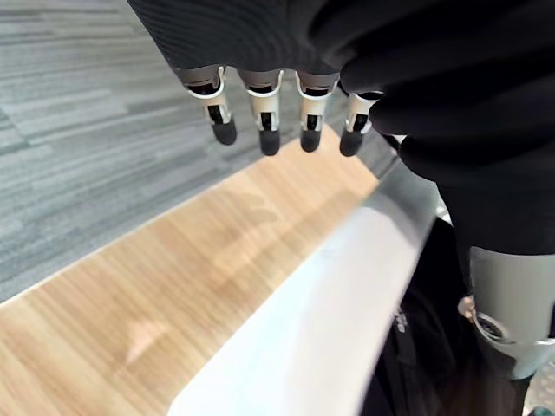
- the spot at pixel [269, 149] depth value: 15.0 cm
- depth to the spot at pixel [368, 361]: 7.6 cm
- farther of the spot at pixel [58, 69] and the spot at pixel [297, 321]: The spot at pixel [58, 69]
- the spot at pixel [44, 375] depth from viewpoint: 11.6 cm
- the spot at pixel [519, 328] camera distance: 8.1 cm
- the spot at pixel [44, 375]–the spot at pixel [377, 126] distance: 16.8 cm
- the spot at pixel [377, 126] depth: 6.1 cm
